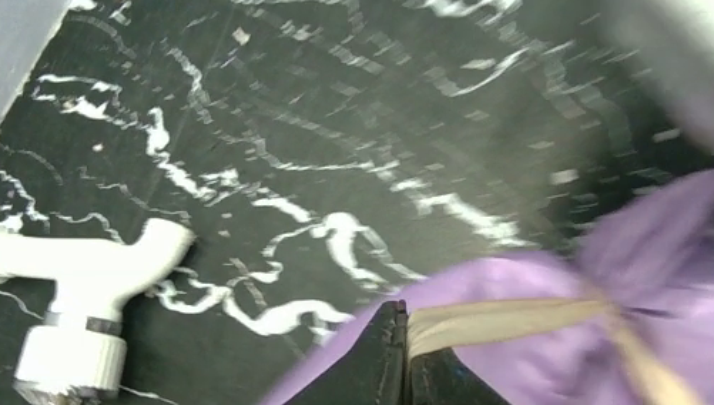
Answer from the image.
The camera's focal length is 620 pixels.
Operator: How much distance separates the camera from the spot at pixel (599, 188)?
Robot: Roughly 262 millimetres
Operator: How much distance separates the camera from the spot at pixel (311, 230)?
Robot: Roughly 280 millimetres
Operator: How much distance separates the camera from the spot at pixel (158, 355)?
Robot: Roughly 280 millimetres
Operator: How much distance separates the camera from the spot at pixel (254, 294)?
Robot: Roughly 278 millimetres
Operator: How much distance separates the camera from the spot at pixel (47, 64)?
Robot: Roughly 323 millimetres
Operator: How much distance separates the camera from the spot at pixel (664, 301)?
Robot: Roughly 213 millimetres
